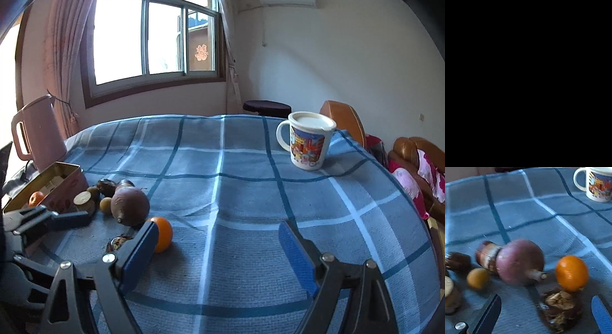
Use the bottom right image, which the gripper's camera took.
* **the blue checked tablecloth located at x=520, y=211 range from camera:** 30 cm
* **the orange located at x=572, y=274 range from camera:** 14 cm
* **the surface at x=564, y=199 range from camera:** 35 cm
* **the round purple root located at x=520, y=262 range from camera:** 14 cm
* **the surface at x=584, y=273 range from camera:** 14 cm
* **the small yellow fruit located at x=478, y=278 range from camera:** 15 cm
